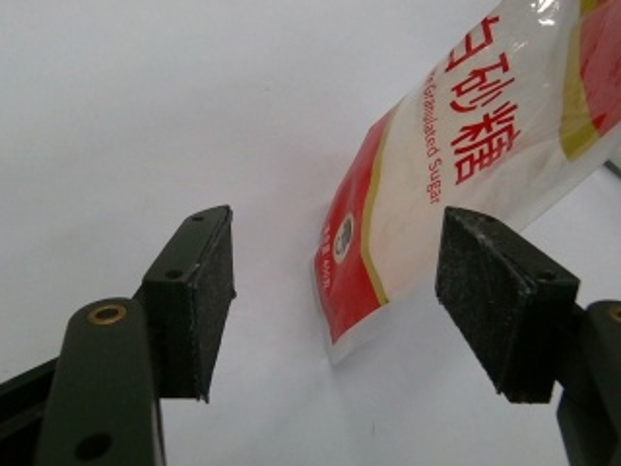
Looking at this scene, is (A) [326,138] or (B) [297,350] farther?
(A) [326,138]

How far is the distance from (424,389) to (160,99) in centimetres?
20.3

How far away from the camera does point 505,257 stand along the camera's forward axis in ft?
0.267

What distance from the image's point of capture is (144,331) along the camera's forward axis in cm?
6.7

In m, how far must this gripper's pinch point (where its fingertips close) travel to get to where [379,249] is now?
0.045

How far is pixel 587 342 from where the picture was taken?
69 mm

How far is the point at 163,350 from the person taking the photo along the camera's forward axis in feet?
0.249

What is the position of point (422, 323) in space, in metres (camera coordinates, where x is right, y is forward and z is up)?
(0.056, 0.216, -0.046)

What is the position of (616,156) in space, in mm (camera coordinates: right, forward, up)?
(226, 318, 57)

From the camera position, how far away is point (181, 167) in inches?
8.40

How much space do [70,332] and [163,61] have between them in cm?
21.8

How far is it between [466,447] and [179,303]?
17.5cm

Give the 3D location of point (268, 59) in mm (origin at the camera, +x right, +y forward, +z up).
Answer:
(-28, 274, 114)

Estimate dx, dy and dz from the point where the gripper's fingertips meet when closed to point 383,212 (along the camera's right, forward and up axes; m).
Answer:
(0.021, 0.043, 0.009)

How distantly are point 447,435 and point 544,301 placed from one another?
14.5cm

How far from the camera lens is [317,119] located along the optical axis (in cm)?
26.0

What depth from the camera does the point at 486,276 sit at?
86mm

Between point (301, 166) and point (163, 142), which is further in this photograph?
point (301, 166)

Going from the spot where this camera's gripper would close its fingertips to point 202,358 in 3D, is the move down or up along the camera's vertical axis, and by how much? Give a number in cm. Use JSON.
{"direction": "down", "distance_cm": 2.2}

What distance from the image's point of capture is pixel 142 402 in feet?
0.175

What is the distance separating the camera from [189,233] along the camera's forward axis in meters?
0.092

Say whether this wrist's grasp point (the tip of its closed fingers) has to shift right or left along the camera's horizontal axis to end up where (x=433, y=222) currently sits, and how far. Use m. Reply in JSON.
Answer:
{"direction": "right", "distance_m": 0.031}

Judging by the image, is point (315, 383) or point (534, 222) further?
point (534, 222)

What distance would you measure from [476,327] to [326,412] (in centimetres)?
11.1

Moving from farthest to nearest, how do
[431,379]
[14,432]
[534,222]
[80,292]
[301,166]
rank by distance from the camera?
[534,222] → [301,166] → [431,379] → [80,292] → [14,432]

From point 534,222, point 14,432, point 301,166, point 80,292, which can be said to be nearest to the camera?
point 14,432

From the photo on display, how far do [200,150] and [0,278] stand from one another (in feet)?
0.354
